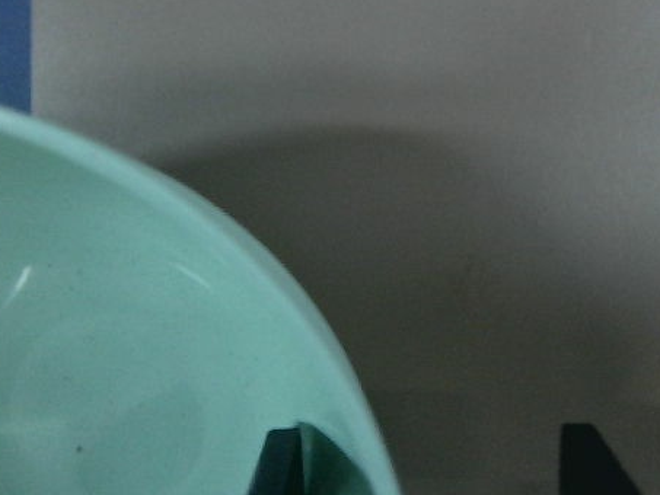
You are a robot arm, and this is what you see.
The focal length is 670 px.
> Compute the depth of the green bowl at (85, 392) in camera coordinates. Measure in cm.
The green bowl at (85, 392) sits about 17.8 centimeters away.
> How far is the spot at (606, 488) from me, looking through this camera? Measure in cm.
12.3 centimeters from the camera.
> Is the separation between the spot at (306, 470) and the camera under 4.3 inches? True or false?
false
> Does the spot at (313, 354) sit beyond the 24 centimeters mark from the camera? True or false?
false
